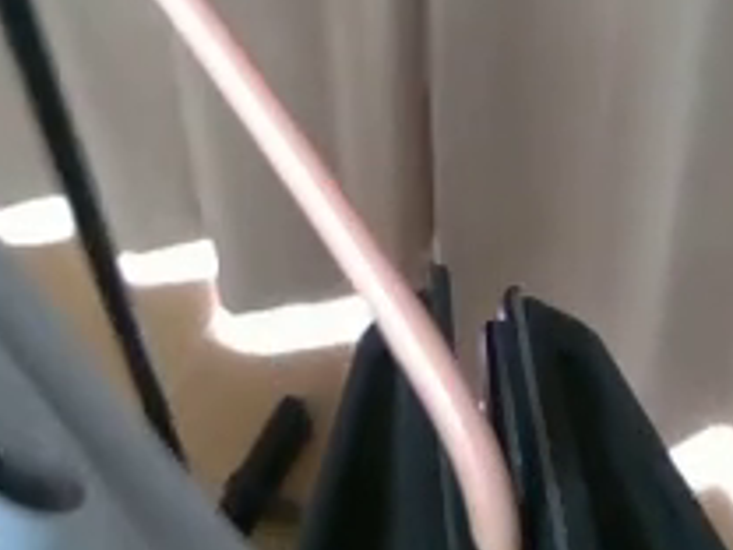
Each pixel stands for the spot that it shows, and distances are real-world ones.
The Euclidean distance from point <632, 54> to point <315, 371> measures 529 mm.
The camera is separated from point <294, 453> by 1163 mm.
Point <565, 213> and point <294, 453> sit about 391 mm from each other.
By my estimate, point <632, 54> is 815 mm from the camera.
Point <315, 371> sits 1208 mm from the camera.
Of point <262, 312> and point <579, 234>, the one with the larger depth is point <262, 312>.
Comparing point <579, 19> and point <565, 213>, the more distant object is point <565, 213>.
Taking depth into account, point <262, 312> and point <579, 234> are 390 mm apart.
